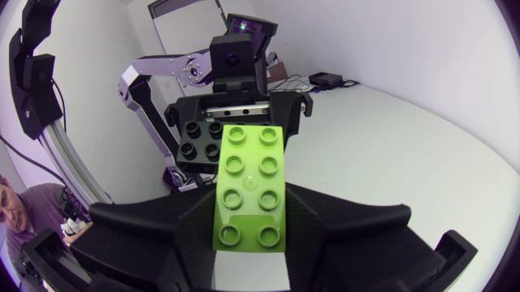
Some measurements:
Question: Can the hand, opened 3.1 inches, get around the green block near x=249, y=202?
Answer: yes

